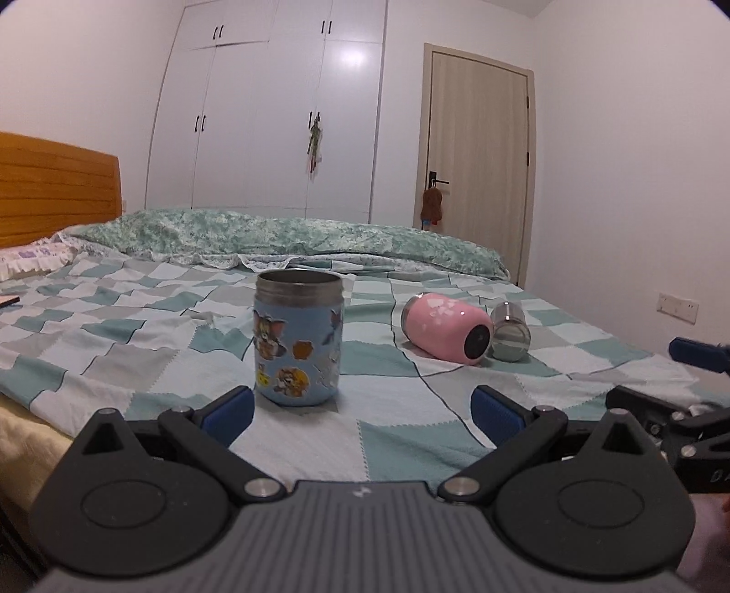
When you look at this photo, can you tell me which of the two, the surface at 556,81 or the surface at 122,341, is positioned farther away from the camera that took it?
The surface at 556,81, I'd say.
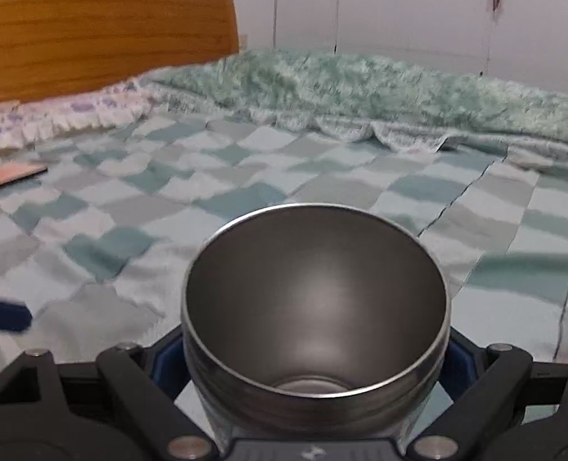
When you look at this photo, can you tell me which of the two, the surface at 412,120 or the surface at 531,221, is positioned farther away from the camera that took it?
The surface at 412,120, I'd say.
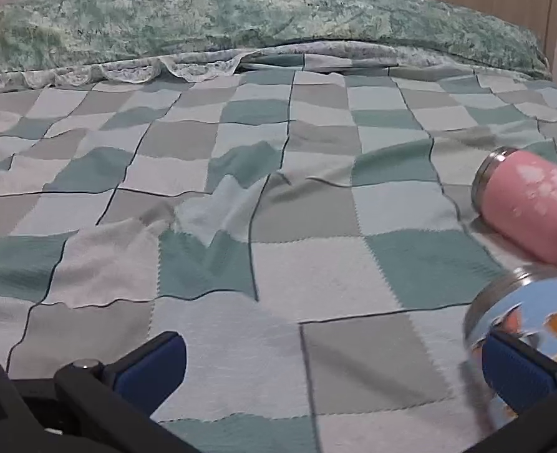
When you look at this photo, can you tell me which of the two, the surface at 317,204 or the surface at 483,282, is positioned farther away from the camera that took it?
The surface at 317,204, I'd say.
